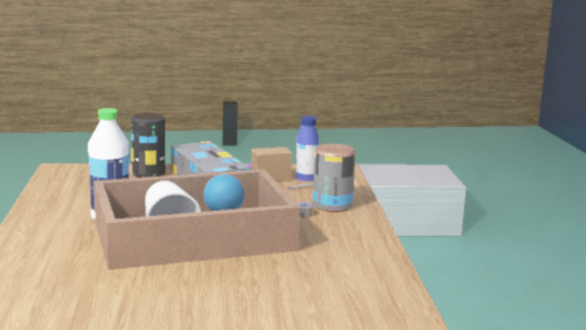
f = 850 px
Looking through the camera, the ball at (224, 193) is about 136 cm away.
The range from the camera to point (223, 253) is 132 cm.
From the lens, point (157, 166) is about 167 cm away.
From the viewpoint of this photo, the bottle at (306, 148) is 168 cm away.
Going straight from point (349, 198) to the bottle at (306, 148) covers 18 cm.
The z-distance from the camera to the can at (333, 177) is 151 cm.
The camera depth at point (109, 223) is 125 cm.
Measured in 3D, the distance from the ball at (224, 193) to point (157, 166) is 35 cm.
